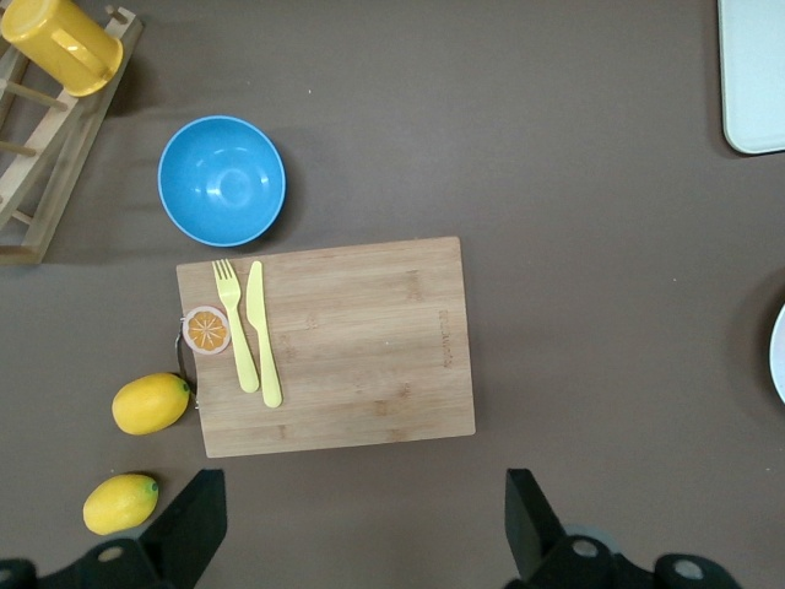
1. For alignment with the cutting board at pixel (357, 356), what lateral step should the arm take?
3.6 cm left
2. Forward distance along the gripper's axis, fingertips to the cutting board at pixel (357, 356)?
about 39.6 cm
